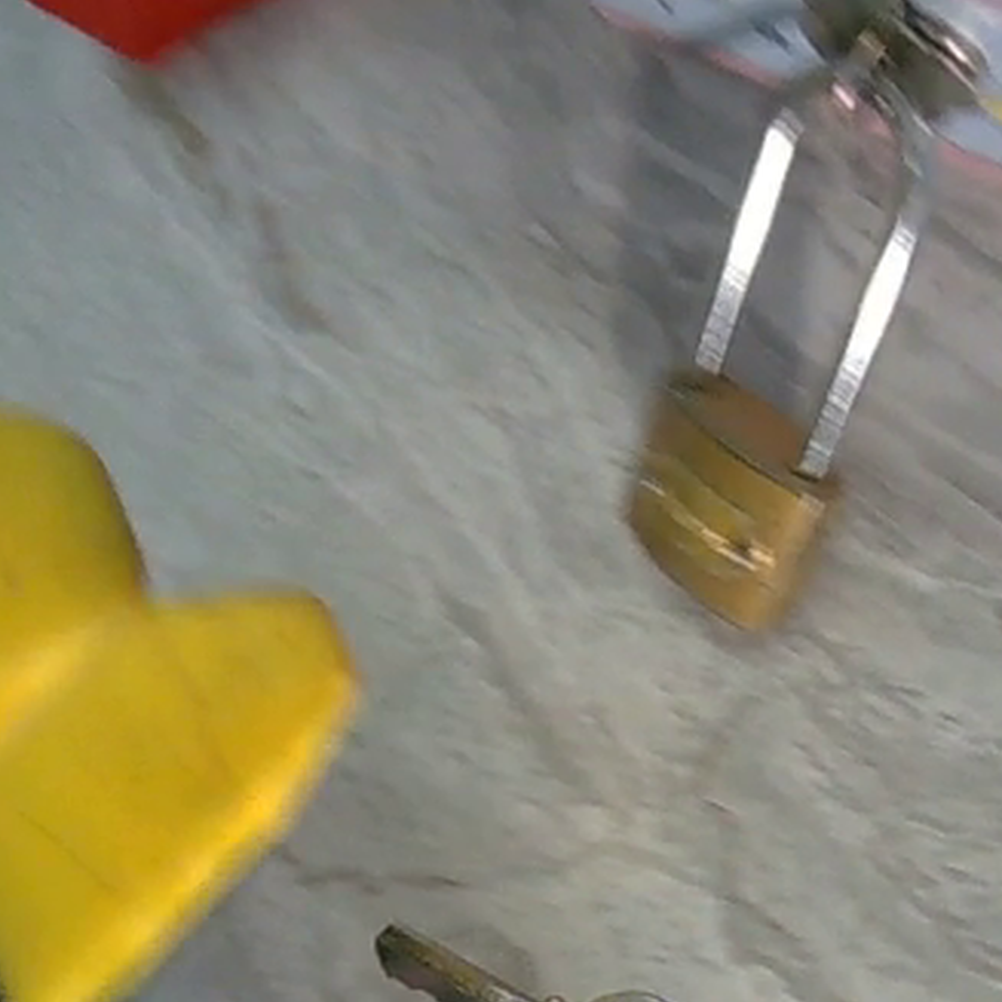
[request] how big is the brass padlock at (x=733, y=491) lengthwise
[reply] 7.4 cm.
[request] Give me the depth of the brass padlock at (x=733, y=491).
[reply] 15.8 cm.
